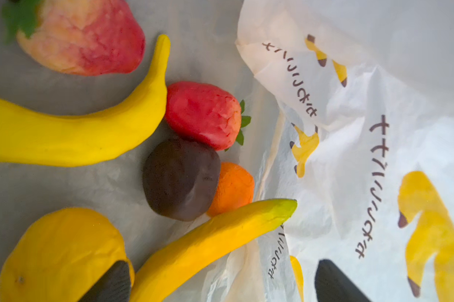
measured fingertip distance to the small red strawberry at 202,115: 4.8 inches.
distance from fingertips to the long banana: 4.4 inches.
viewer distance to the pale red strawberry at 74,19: 4.7 inches.
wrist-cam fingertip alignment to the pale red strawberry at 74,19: 2.8 inches left, then 3.3 inches up.
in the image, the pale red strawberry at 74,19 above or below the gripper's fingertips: Above.
